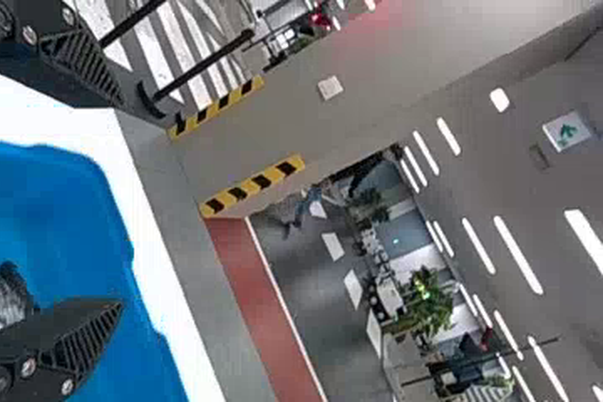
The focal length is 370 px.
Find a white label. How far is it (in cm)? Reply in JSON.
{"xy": [566, 129], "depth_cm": 263.8}
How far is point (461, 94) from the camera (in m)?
2.357
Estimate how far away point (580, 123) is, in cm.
261.8
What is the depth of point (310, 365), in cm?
318.8
